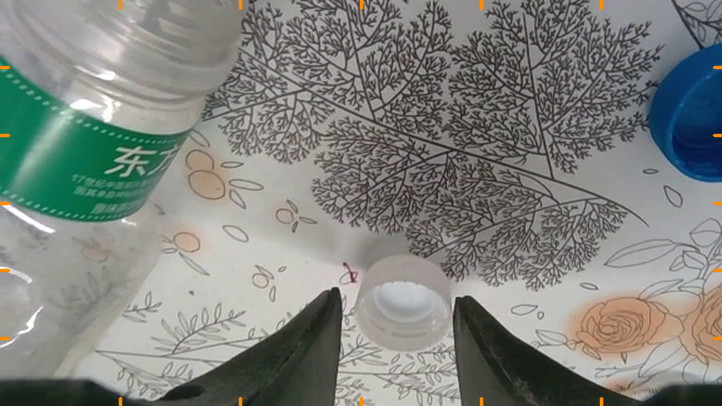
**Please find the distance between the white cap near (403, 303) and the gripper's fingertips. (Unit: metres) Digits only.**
0.008

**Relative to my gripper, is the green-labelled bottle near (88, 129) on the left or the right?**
left

